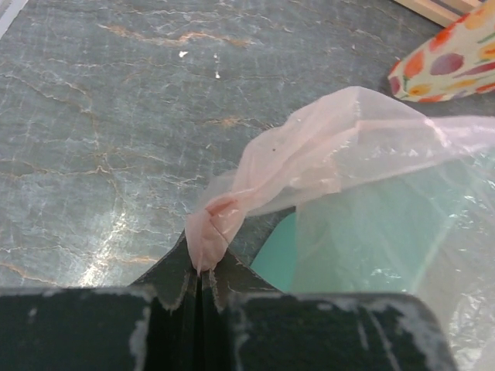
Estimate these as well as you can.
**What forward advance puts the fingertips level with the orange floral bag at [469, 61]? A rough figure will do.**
7 inches.

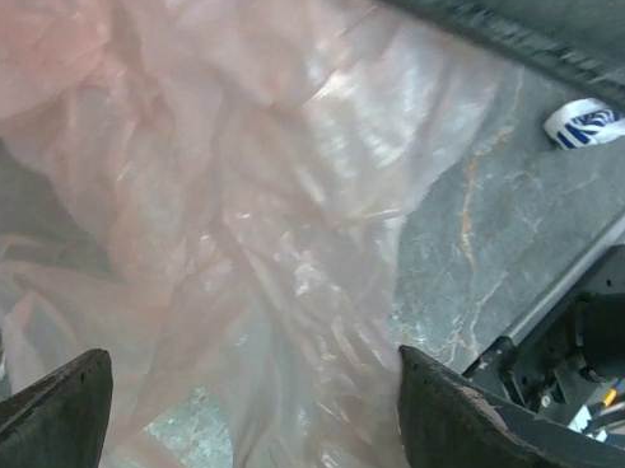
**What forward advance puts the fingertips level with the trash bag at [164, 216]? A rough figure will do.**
4 inches.

